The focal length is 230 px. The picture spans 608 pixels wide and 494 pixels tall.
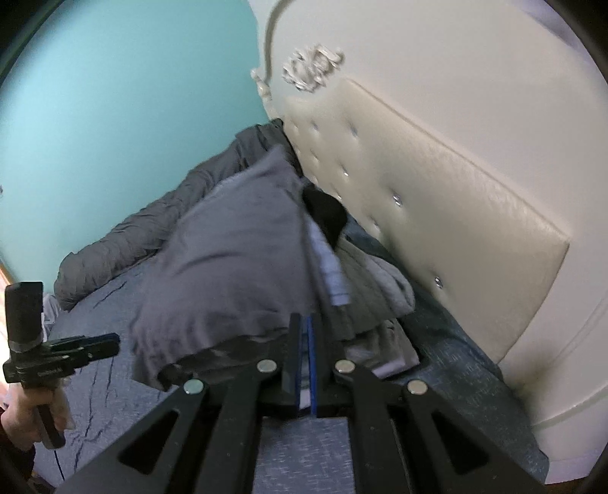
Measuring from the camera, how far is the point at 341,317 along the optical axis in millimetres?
165

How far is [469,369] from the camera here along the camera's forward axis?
22.5 cm

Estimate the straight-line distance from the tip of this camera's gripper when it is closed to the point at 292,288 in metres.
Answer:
0.03

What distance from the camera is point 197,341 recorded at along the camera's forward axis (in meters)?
0.17

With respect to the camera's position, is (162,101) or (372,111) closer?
(372,111)

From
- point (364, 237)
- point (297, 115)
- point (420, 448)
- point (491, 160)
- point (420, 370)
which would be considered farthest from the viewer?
point (297, 115)

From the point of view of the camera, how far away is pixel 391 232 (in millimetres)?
404

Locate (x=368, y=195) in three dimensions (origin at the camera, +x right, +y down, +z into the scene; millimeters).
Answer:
(120, -127, 425)

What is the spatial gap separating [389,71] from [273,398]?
31.6cm

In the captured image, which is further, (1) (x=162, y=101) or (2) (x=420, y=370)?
(1) (x=162, y=101)

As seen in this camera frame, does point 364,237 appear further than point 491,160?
Yes

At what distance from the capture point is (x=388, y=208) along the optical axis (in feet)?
1.22

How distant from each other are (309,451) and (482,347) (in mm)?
271

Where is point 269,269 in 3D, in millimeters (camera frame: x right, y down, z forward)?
(-24, 5, 156)

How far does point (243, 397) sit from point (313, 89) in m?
0.55

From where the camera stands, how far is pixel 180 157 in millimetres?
1034

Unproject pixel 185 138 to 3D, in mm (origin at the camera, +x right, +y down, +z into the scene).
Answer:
(-624, -642, 990)

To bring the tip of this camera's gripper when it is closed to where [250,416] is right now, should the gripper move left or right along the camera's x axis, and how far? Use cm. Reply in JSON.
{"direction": "left", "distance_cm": 1.7}

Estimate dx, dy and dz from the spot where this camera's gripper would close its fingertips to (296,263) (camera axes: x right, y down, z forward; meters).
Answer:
(-0.006, -0.036, 0.025)

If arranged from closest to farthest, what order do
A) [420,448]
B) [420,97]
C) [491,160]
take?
[420,448] → [491,160] → [420,97]

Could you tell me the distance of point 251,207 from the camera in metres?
0.21

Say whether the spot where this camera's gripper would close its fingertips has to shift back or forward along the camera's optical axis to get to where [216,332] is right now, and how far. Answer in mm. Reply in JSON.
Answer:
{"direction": "forward", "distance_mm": 33}

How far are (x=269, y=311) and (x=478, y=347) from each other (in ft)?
0.94

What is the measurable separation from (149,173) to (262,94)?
73.4 cm

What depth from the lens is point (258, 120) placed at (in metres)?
1.04

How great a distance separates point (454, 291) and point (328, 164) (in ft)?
1.39

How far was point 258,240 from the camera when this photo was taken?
0.17 meters
